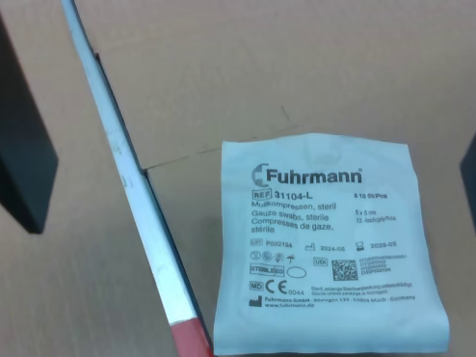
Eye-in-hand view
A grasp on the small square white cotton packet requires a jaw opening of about 68 millimeters.
